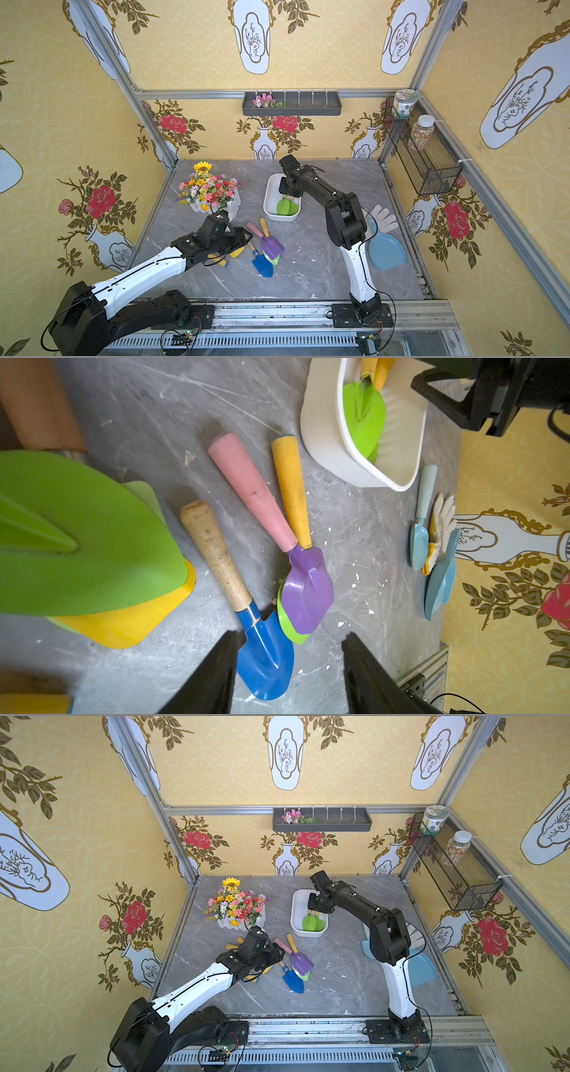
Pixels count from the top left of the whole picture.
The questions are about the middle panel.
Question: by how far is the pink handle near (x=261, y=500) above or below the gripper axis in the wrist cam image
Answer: 3.7 cm up

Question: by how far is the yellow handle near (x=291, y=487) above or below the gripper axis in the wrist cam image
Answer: 3.8 cm up

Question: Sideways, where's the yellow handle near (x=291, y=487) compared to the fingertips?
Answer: 0.5 cm right

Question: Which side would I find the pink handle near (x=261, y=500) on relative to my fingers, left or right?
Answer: Left

